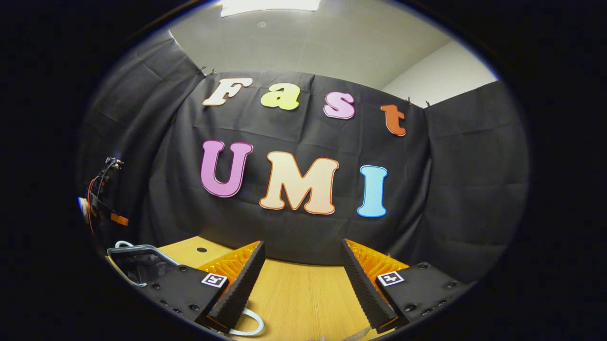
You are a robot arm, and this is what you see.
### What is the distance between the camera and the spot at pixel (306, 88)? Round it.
roughly 0.84 meters

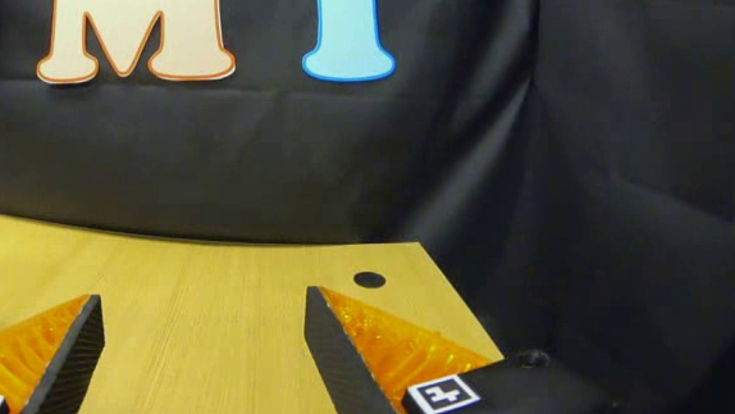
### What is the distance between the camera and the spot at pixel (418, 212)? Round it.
roughly 0.89 meters

